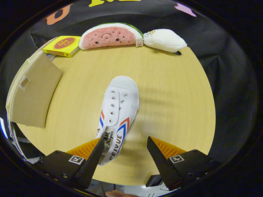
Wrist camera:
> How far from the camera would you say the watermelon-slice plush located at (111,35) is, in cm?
24.7 centimeters.
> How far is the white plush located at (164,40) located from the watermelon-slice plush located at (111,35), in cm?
20.7 centimeters.
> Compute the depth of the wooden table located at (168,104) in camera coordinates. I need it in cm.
21.9 centimeters.
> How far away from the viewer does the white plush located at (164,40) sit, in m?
0.251 meters.
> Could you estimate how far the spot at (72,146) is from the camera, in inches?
6.2 inches.
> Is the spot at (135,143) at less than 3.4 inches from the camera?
Nope.
